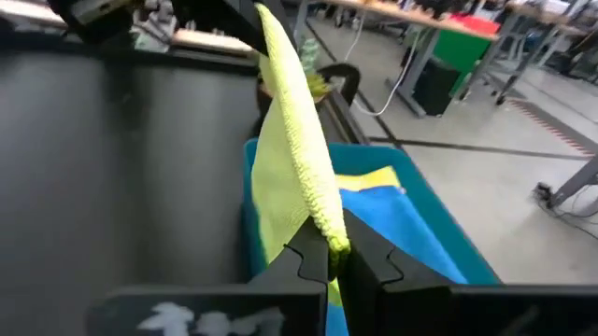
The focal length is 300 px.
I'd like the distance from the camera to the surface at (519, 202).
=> The depth of the surface at (519, 202) is 2.02 meters.
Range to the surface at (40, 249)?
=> The range from the camera to the surface at (40, 249) is 0.22 meters.
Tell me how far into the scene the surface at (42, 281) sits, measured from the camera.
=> The distance between the camera and the surface at (42, 281) comes out to 0.21 meters.
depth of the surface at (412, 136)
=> The surface at (412, 136) has a depth from the camera of 2.25 meters.
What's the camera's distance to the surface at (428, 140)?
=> The camera sees the surface at (428, 140) at a depth of 2.27 meters.
